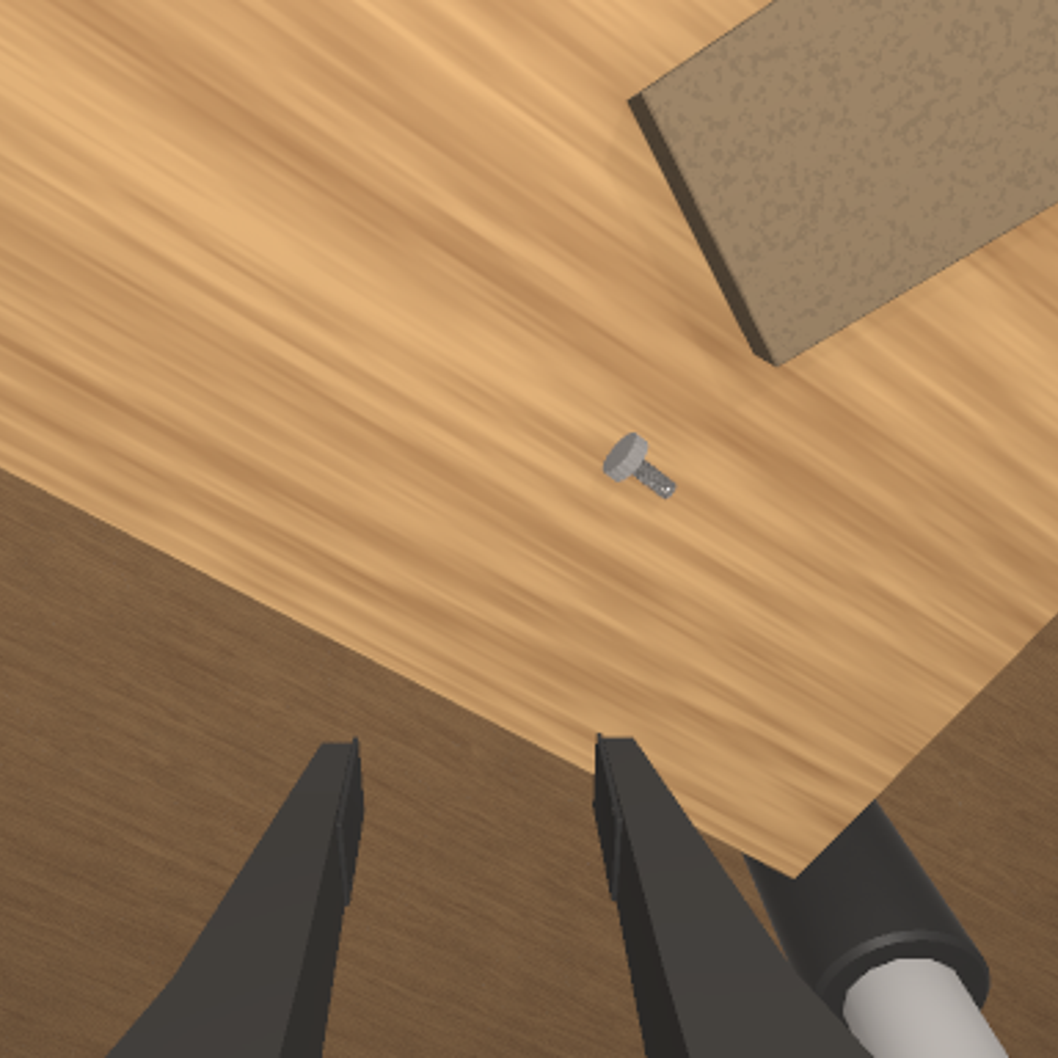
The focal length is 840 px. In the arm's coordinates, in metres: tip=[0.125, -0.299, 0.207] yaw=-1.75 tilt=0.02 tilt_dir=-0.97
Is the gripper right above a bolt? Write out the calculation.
Bolt: at (632, 464)
Spot straight below the gripper: (464, 413)
Gap right in the image ≈ 0.062 m
Gap up in the image ≈ -0.015 m
Image right, in the arm's axes = (cos(yaw), sin(yaw)) = (cos(-1.75), sin(-1.75)) = (-0.178, -0.984)
Image up, in the arm's axes = (-sin(yaw), cos(yaw)) = (0.984, -0.178)
Move = gap right × image right + gap up × image up = 0.062 × (-0.178, -0.984) + (-0.015) × (0.984, -0.178) = (-0.026, -0.058) m
Goal = tip + move = (0.125, -0.299) + (-0.026, -0.058) = (0.099, -0.357) m
Length of the move = √((-0.026)² + (-0.058)²) = 0.064 m
Lined up (within 0.02 m)? 0.064 ≥ 0.02, so no
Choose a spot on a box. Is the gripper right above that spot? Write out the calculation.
Box: at (894, 141)
Spot straight below the gripper: (464, 413)
Gap right in the image ≈ 0.137 m
Gap up in the image ≈ 0.093 m
Image right, in the arm's axes = (cos(yaw), sin(yaw)) = (cos(-1.75), sin(-1.75)) = (-0.178, -0.984)
Image up, in the arm's axes = (-sin(yaw), cos(yaw)) = (0.984, -0.178)
Move = gap right × image right + gap up × image up = 0.137 × (-0.178, -0.984) + 0.093 × (0.984, -0.178) = (0.067, -0.151) m
Goal = tip + move = (0.125, -0.299) + (0.067, -0.151) = (0.192, -0.450) m
Length of the move = √(0.067² + (-0.151)²) = 0.165 m
Lined up (within 0.02 m)? 0.165 ≥ 0.02, so no
